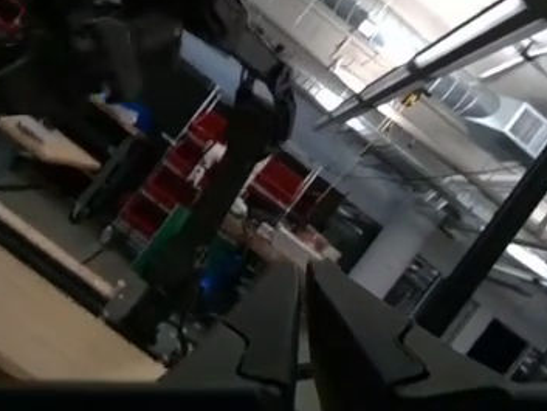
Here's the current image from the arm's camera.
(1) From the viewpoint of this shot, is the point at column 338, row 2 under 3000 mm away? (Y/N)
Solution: N
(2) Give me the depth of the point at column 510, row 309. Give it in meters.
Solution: It's roughly 4.579 m from the lens.
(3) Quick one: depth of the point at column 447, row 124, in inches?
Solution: Roughly 175.3 in.
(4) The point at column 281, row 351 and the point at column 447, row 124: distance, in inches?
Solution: My estimate is 185.1 in.
